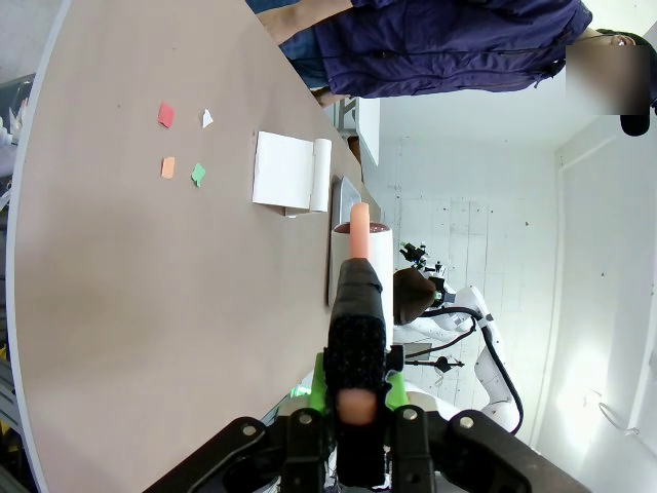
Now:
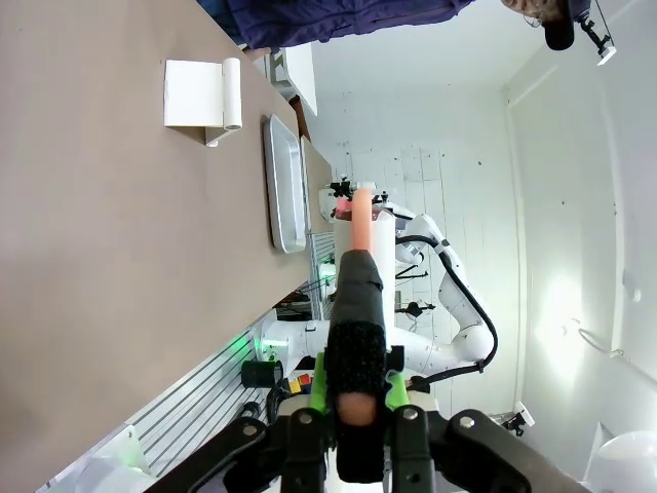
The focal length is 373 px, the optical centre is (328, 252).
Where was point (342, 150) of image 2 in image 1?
[393, 193]
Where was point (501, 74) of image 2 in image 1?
[558, 137]
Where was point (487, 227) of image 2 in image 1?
[524, 288]
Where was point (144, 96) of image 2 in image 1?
[236, 172]
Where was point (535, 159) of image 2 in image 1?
[581, 227]
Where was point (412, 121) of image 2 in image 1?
[465, 173]
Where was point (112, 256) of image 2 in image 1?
[196, 338]
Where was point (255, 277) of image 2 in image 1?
[308, 339]
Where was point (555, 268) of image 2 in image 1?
[586, 339]
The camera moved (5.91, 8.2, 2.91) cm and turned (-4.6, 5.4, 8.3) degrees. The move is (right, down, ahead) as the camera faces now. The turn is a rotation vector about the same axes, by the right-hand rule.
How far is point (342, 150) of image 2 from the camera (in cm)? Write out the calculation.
Same point in image 1: (393, 193)
Lens distortion: small
With the camera's turn undone = (393, 193) rotated by (4.6, -5.4, -8.3) degrees = (347, 156)
Shift in y = 156 − 150 = 6 px, too small to triangulate
Depth ≈ 408.3 cm
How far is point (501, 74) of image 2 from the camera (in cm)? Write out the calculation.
Same point in image 1: (558, 137)
Lens distortion: too large to triangulate
Depth ≈ 324.3 cm
